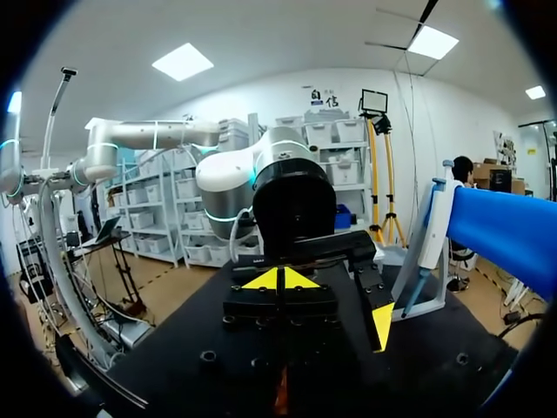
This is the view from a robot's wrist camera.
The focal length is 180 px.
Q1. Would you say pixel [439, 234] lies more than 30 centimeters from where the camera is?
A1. No

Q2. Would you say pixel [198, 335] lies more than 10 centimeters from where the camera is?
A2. Yes

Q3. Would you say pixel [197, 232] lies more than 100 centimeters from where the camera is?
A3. Yes

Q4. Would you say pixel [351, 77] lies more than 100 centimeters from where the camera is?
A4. Yes

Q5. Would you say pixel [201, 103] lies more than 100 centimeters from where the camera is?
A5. Yes

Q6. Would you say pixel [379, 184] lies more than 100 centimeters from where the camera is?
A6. Yes

